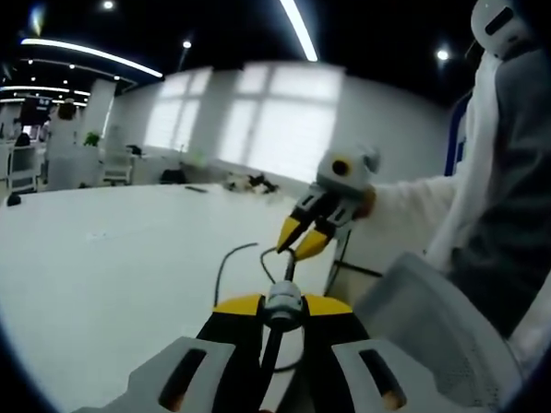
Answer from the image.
Prompt: how far away is the spot at pixel (219,106) from the camera in this shot
Response: 2.75 meters.

Prompt: How far off is the gland at (283,303) from the spot at pixel (205,95)?
Response: 3.58 meters.

Prompt: Which one is less deep in the scene, the gland at (283,303) or the spot at pixel (409,164)?
Response: The gland at (283,303).

